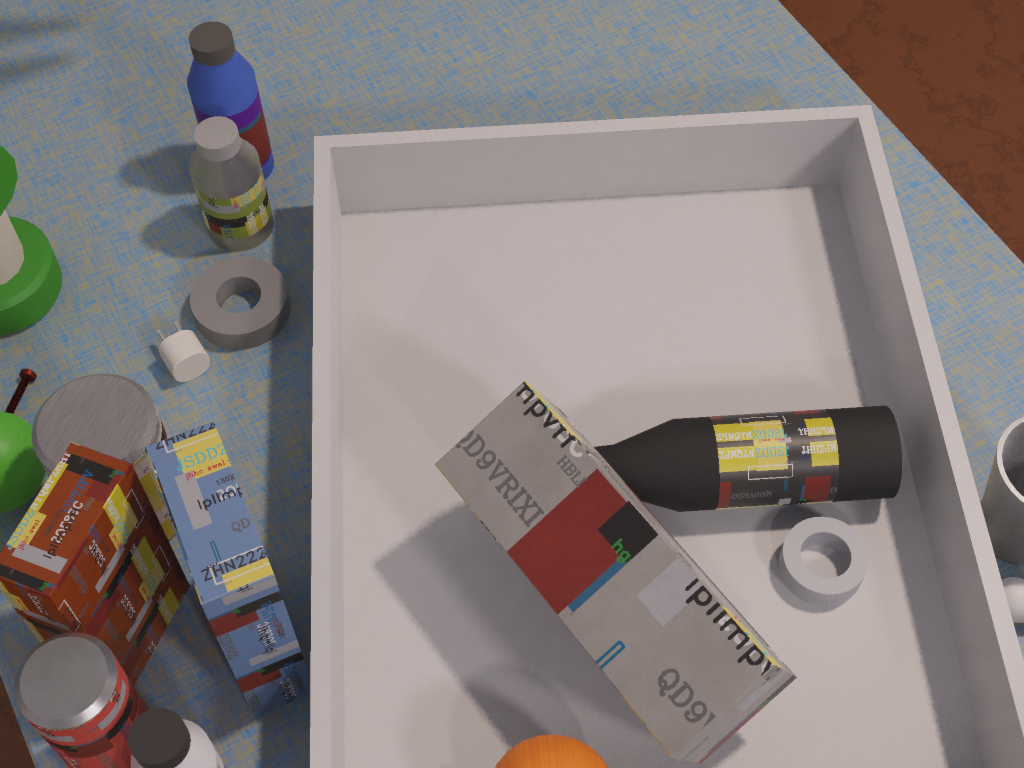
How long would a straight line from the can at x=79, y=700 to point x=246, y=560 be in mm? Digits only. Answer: 112
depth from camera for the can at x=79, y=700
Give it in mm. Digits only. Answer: 731
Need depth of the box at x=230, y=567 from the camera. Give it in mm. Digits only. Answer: 730
